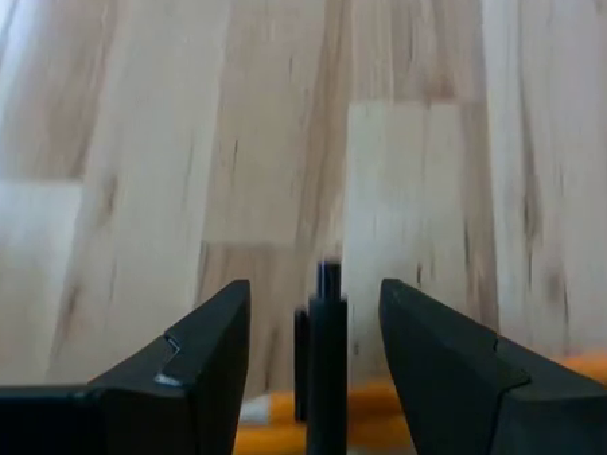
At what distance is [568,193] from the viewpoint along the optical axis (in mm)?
131

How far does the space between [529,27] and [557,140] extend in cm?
4.1

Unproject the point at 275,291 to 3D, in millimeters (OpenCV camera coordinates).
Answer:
(-9, 19, 130)

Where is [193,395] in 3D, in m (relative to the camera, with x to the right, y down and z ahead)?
(-0.015, 0.023, 0.060)

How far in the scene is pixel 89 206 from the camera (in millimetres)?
143

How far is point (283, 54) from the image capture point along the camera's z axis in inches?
5.99

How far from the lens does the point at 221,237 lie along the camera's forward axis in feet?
0.45

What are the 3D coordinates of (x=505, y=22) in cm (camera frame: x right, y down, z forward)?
(6.8, -6.9, 14.8)

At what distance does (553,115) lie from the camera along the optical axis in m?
0.14

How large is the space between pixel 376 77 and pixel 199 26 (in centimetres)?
6.8

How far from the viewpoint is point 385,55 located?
0.15 m

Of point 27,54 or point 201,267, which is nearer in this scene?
point 201,267

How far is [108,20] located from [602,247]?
0.18 meters

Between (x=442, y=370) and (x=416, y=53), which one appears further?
(x=416, y=53)

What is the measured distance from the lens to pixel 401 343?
0.09 meters

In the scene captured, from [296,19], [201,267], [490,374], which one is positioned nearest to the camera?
[490,374]

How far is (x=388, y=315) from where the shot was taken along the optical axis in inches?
3.91

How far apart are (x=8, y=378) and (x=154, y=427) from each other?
0.11m

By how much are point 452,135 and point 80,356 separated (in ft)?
0.44

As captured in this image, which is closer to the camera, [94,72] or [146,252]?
[146,252]

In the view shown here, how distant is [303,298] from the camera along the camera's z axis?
12.9 cm

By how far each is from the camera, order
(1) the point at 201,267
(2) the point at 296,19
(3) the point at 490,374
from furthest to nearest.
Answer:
1. (2) the point at 296,19
2. (1) the point at 201,267
3. (3) the point at 490,374

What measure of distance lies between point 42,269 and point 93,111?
0.192ft
